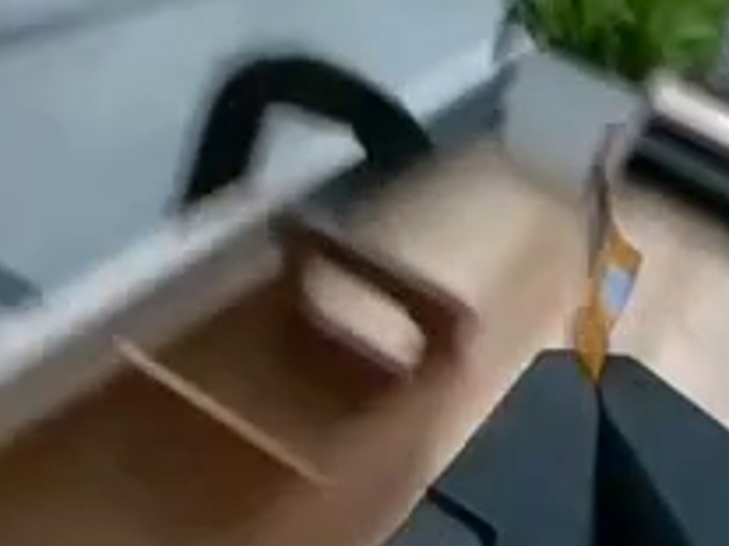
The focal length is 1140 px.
The picture puts the spot at column 420, row 332 at a depth of 0.39 m.
Looking through the camera, the spot at column 322, row 202 is about 0.49 m away.
Between the spot at column 51, row 280 and the spot at column 611, row 452, the lens is nearest to the spot at column 611, row 452.
